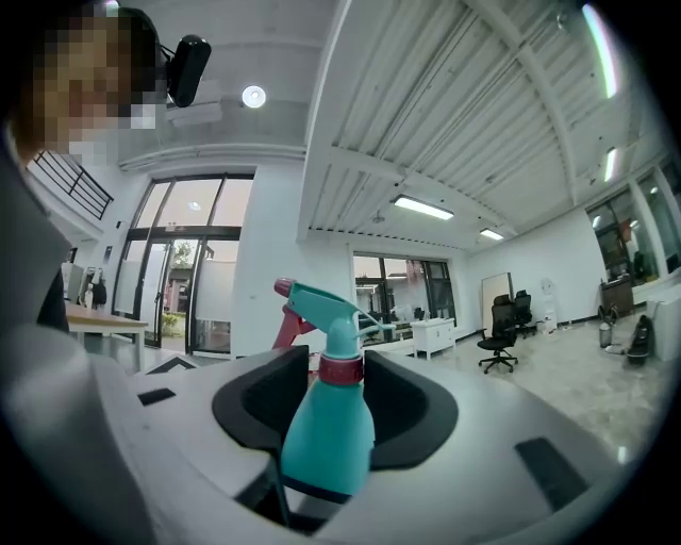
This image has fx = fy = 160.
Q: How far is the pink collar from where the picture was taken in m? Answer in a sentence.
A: The depth is 0.1 m.
